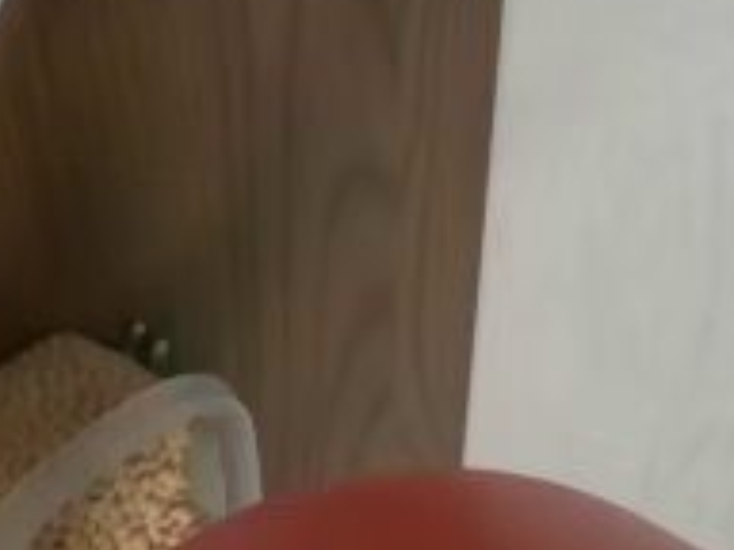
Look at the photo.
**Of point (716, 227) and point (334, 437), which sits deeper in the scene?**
point (334, 437)

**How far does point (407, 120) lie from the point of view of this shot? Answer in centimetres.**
55.0 cm

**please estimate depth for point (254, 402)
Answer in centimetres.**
57.8 cm

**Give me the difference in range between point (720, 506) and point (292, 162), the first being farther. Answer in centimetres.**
14.7 cm

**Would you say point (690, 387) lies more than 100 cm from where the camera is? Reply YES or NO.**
NO

